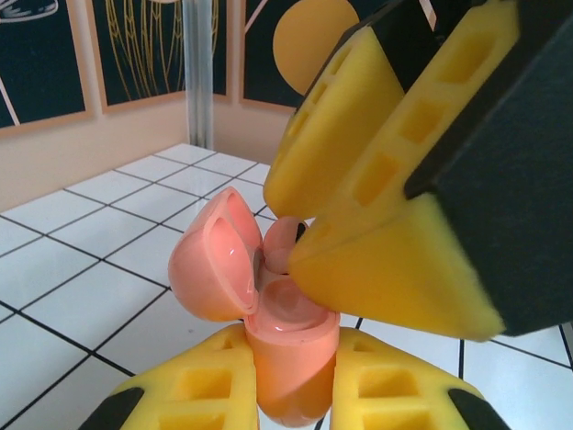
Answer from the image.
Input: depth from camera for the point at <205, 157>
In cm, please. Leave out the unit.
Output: 74.7
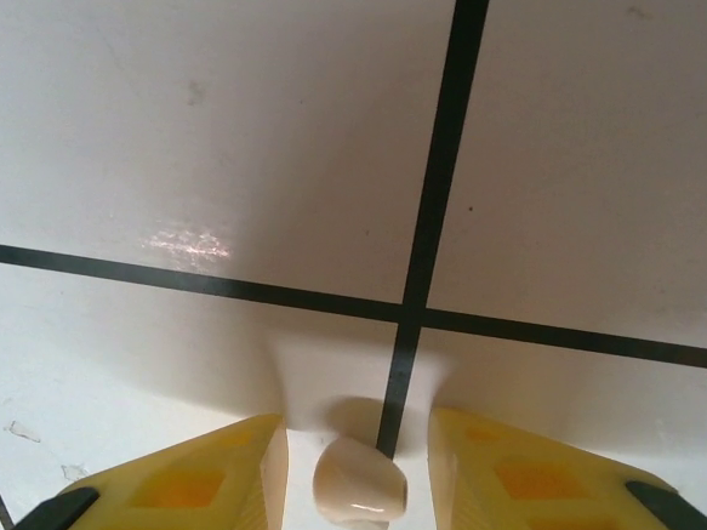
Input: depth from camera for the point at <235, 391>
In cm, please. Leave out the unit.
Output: 9.6
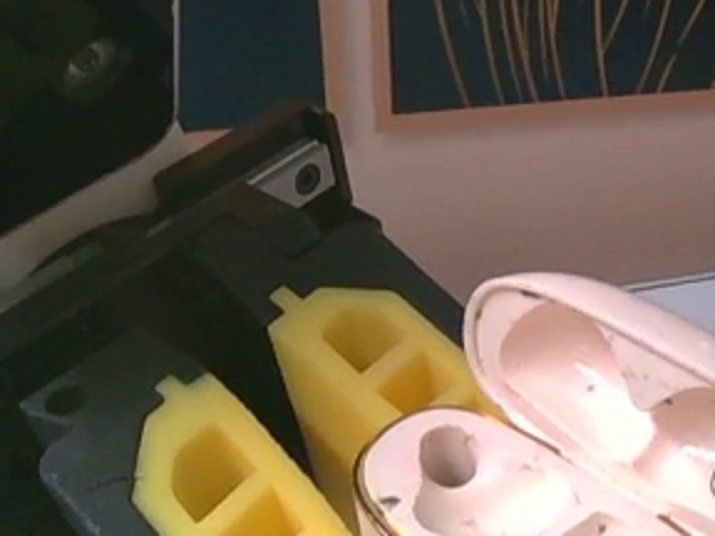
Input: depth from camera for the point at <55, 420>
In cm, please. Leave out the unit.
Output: 14.1
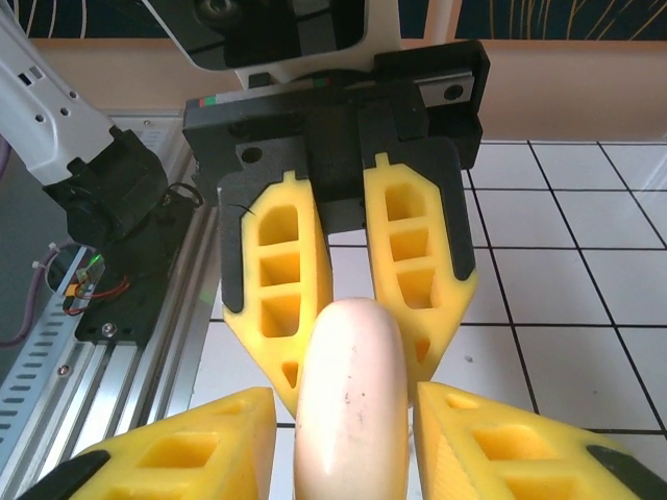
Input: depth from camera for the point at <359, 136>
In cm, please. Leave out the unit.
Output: 12.9
